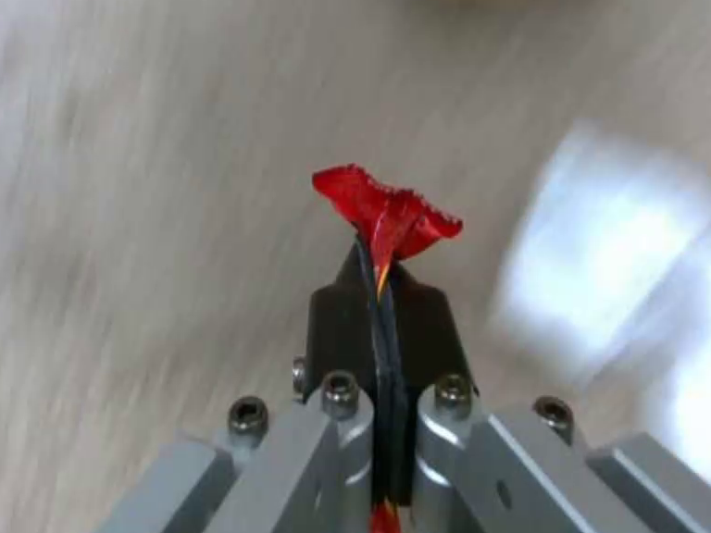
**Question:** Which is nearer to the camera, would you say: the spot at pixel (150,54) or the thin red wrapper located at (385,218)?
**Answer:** the thin red wrapper located at (385,218)

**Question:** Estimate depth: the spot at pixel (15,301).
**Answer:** 0.15 metres

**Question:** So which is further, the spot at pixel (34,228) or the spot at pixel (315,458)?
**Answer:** the spot at pixel (34,228)

